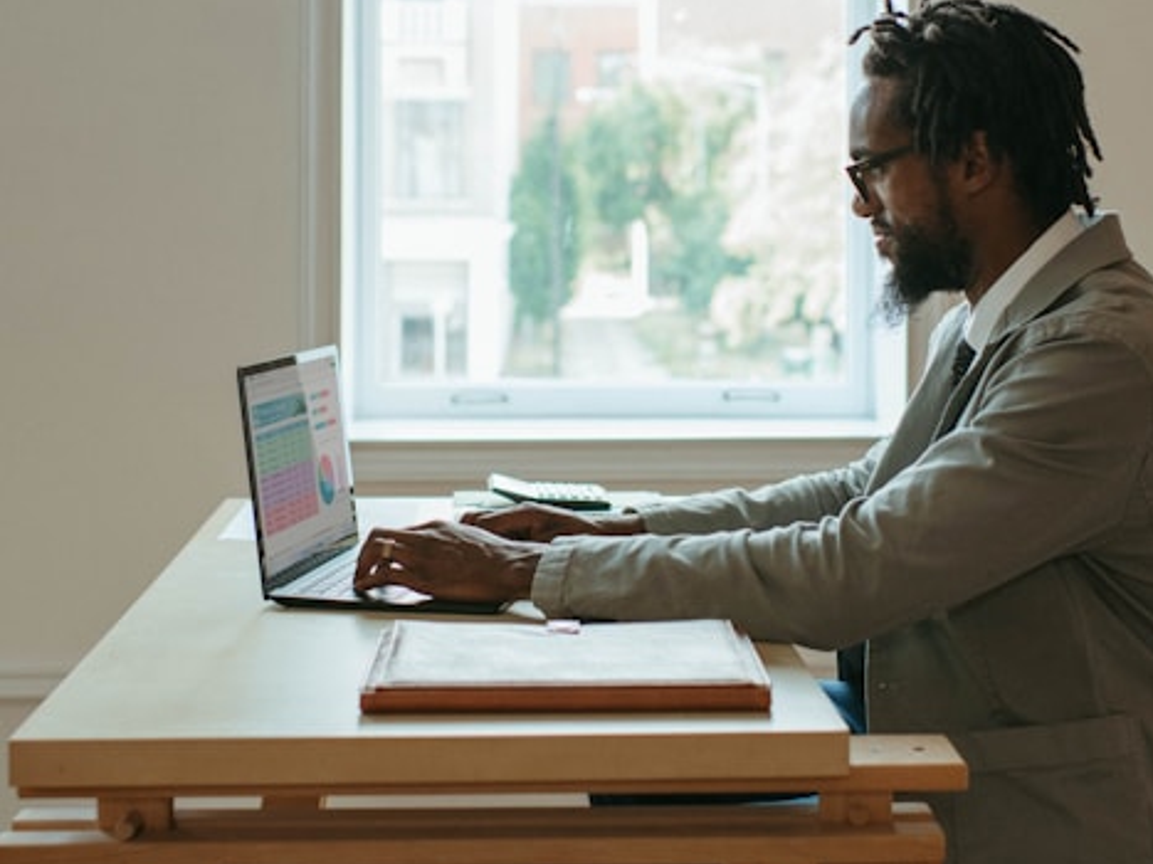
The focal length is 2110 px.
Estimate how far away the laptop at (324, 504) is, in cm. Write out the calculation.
Opposite edges: (238, 369), (496, 610)
Real size ≈ 39.5 cm
Apparent size = √((496 − 238)² + (610 − 369)²) = 353 px
Distance from the camera = focal length × real size / apparent size = 2110 × 39.5 / 353 = 236.1 cm
